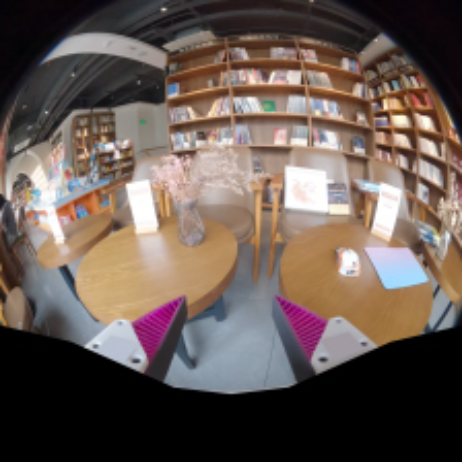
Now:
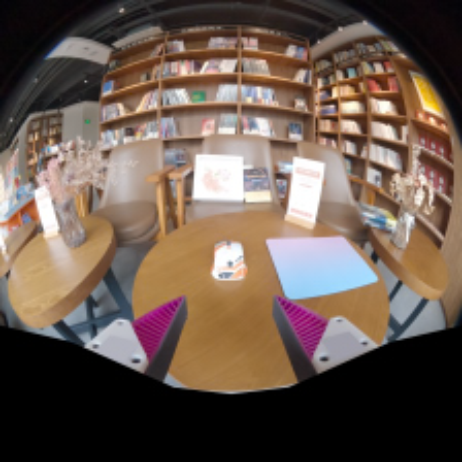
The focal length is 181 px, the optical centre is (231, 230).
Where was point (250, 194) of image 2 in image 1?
[333, 207]
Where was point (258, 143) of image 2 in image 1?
[337, 159]
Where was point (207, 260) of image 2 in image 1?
[331, 261]
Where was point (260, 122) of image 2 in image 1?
[329, 135]
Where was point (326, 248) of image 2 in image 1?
[400, 256]
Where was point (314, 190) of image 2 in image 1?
[393, 210]
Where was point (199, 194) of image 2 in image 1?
[289, 204]
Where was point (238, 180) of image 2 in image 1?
[322, 193]
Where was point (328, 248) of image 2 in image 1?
[401, 256]
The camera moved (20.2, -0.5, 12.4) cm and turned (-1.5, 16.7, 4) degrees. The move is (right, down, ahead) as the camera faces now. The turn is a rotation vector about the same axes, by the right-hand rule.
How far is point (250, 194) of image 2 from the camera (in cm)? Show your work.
Match in image 1: (333, 207)
Lens distortion: too large to triangulate
Depth ≈ 100.1 cm
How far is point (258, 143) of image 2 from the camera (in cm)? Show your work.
Match in image 1: (337, 159)
Lens distortion: too large to triangulate
Depth ≈ 104.8 cm
